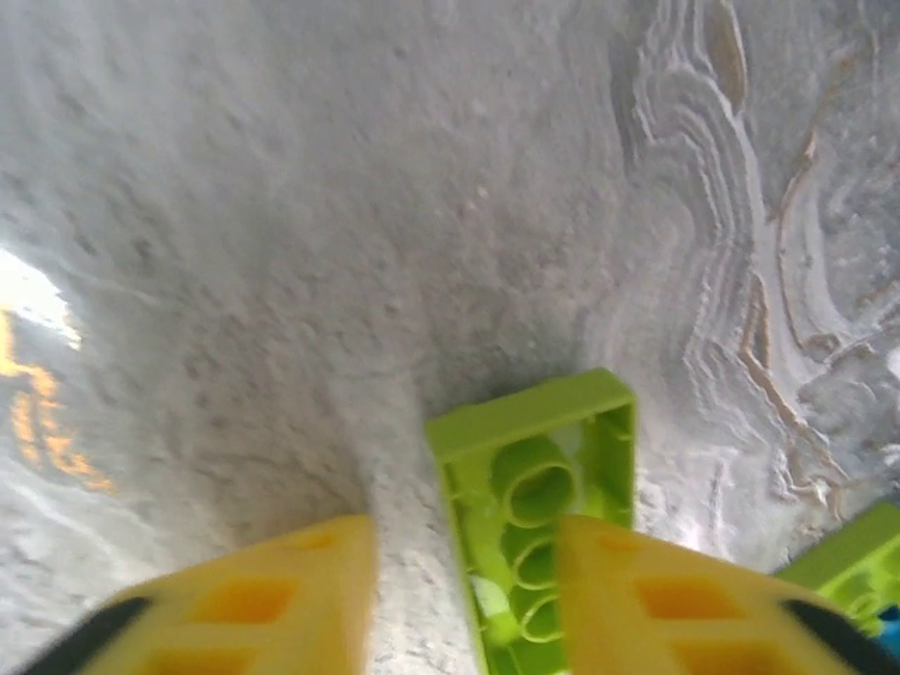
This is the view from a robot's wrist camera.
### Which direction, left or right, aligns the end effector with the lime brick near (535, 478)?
right

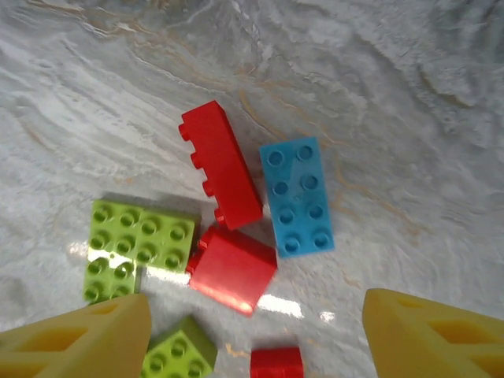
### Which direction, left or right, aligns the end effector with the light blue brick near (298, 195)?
right

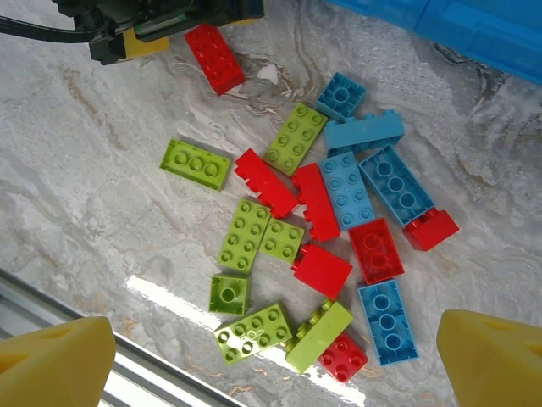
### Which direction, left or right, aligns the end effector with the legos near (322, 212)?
right

